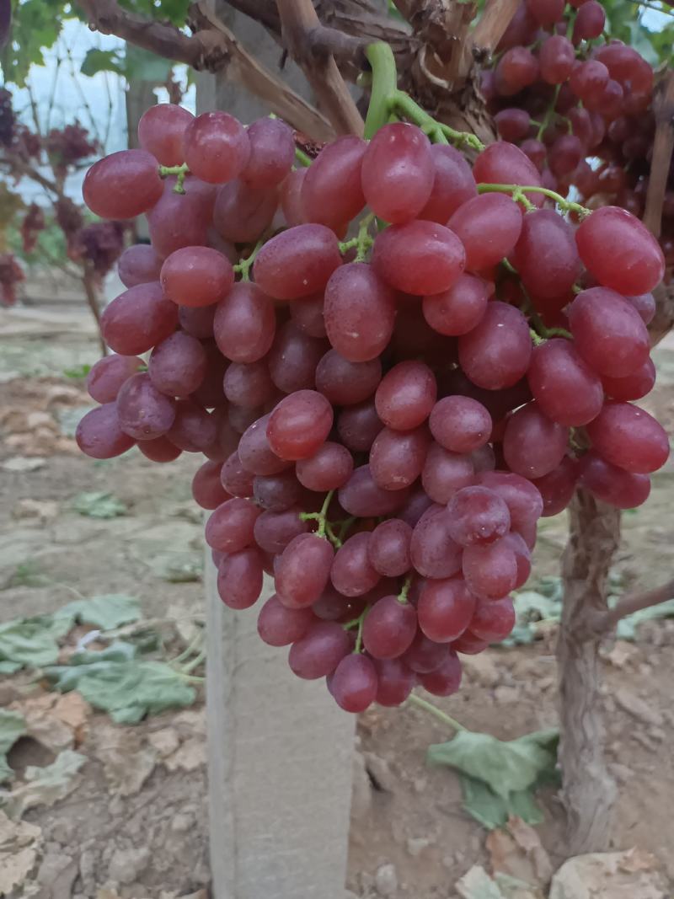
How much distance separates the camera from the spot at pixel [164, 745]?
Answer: 0.799 m
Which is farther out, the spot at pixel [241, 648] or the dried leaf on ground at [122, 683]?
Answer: The dried leaf on ground at [122, 683]
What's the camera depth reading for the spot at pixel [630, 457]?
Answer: 0.408 m
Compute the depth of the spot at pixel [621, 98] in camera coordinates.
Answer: 0.547 m
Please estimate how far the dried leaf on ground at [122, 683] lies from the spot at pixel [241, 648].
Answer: 0.305 m
